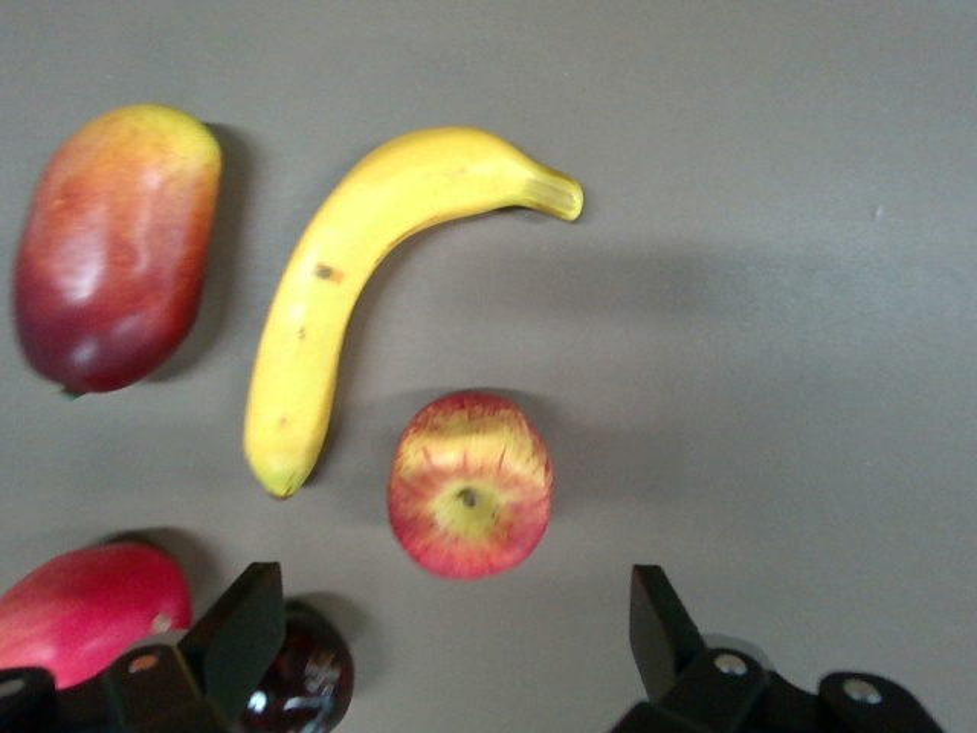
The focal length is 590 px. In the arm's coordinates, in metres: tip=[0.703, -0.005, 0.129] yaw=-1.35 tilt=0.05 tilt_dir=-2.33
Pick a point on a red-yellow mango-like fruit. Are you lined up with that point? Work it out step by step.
Red-yellow mango-like fruit: at (115, 246)
Going straight down, the gripper lands at: (462, 511)
Error right in the picture ≈ -0.126 m
Error up in the picture ≈ 0.104 m
Picture right, in the arm's axes = (cos(yaw), sin(yaw)) = (cos(-1.35), sin(-1.35)) = (0.219, -0.976)
Picture up, in the arm's axes = (-sin(yaw), cos(yaw)) = (0.976, 0.219)
Move = error right × picture right + error up × picture up = -0.126 × (0.219, -0.976) + 0.104 × (0.976, 0.219) = (0.074, 0.146) m
Target = tip + move = (0.703, -0.005) + (0.074, 0.146) = (0.777, 0.141) m
Length of the move = √(0.074² + 0.146²) = 0.164 m
Lined up (within 0.02 m)? 0.164 ≥ 0.02, so no
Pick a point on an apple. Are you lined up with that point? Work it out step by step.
Apple: at (470, 486)
Going straight down, the gripper lands at: (462, 511)
Error right in the picture ≈ 0.004 m
Error up in the picture ≈ 0.009 m
Picture right, in the arm's axes = (cos(yaw), sin(yaw)) = (cos(-1.35), sin(-1.35)) = (0.219, -0.976)
Picture up, in the arm's axes = (-sin(yaw), cos(yaw)) = (0.976, 0.219)
Move = error right × picture right + error up × picture up = 0.004 × (0.219, -0.976) + 0.009 × (0.976, 0.219) = (0.010, -0.002) m
Target = tip + move = (0.703, -0.005) + (0.010, -0.002) = (0.713, -0.007) m
Length of the move = √(0.010² + (-0.002)²) = 0.010 m
Lined up (within 0.02 m)? 0.010 < 0.02, so yes
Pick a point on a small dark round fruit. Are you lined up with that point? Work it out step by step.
Small dark round fruit: at (306, 681)
Going straight down, the gripper lands at: (462, 511)
Error right in the picture ≈ -0.070 m
Error up in the picture ≈ -0.081 m
Picture right, in the arm's axes = (cos(yaw), sin(yaw)) = (cos(-1.35), sin(-1.35)) = (0.219, -0.976)
Picture up, in the arm's axes = (-sin(yaw), cos(yaw)) = (0.976, 0.219)
Move = error right × picture right + error up × picture up = -0.070 × (0.219, -0.976) + (-0.081) × (0.976, 0.219) = (-0.094, 0.051) m
Target = tip + move = (0.703, -0.005) + (-0.094, 0.051) = (0.609, 0.046) m
Length of the move = √((-0.094)² + 0.051²) = 0.107 m
Lined up (within 0.02 m)? 0.107 ≥ 0.02, so no
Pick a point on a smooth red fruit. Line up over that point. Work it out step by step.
Smooth red fruit: at (77, 613)
Going straight down, the gripper lands at: (462, 511)
Error right in the picture ≈ -0.154 m
Error up in the picture ≈ -0.038 m
Picture right, in the arm's axes = (cos(yaw), sin(yaw)) = (cos(-1.35), sin(-1.35)) = (0.219, -0.976)
Picture up, in the arm's axes = (-sin(yaw), cos(yaw)) = (0.976, 0.219)
Move = error right × picture right + error up × picture up = -0.154 × (0.219, -0.976) + (-0.038) × (0.976, 0.219) = (-0.071, 0.142) m
Target = tip + move = (0.703, -0.005) + (-0.071, 0.142) = (0.632, 0.137) m
Length of the move = √((-0.071)² + 0.142²) = 0.159 m
Lined up before moving (within 0.02 m)? 0.159 ≥ 0.02, so no
